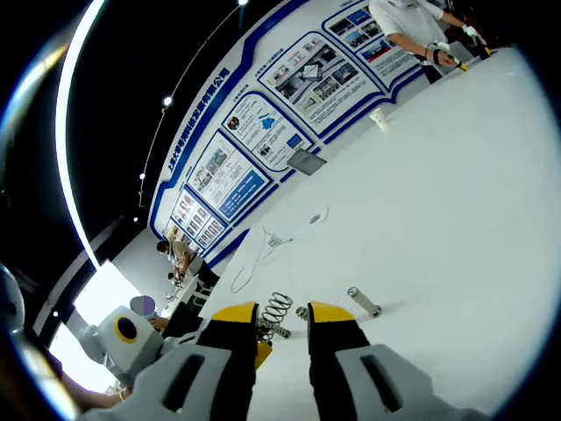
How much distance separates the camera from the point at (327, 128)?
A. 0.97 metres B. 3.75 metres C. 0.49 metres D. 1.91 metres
D.
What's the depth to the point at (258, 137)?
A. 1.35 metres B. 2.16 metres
B.
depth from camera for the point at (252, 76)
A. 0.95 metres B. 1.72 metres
B.
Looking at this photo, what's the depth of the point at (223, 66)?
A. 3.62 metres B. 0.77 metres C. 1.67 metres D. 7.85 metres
C.
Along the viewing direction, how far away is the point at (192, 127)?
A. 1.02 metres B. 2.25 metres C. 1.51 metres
B.
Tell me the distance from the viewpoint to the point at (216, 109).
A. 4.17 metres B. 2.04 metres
B.
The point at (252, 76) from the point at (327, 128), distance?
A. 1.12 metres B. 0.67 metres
A.
